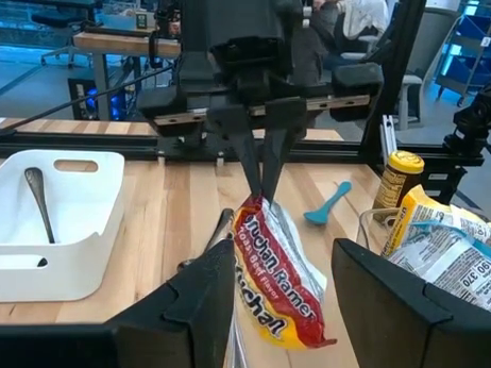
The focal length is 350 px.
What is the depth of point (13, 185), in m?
0.43
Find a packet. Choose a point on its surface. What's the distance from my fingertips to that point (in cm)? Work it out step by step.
Where the fingertips would meet: pixel (289, 255), depth ~ 11.0 cm
Packet: pixel (276, 267), depth ~ 21.8 cm
Ahead = object depth - fingertip depth = 21.8 - 11.0 = 10.8 cm
Right of the fingertips ~ 0.2 cm
Down from the fingertips ~ 2.7 cm
Total distance = sqrt(ahead**2 + right**2 + down**2) = sqrt(10.8**2 + 0.2**2 + 2.7**2) = 11.1 cm
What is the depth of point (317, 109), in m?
0.27
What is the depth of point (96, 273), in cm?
35.9
